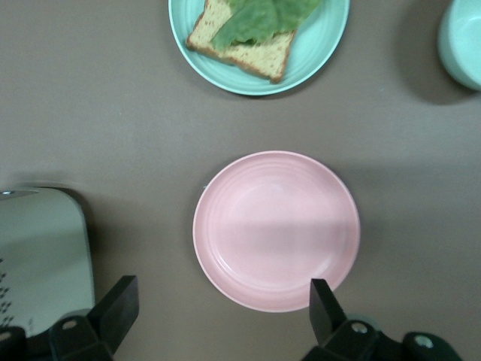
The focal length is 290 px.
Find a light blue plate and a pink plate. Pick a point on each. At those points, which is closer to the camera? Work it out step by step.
Light blue plate: at (318, 37), depth ≈ 33.6 cm
Pink plate: at (276, 218), depth ≈ 37.1 cm
Depths: 33.6 < 37.1
Answer: light blue plate
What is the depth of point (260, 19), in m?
0.306
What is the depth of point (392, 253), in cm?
36.9
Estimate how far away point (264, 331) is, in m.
0.391
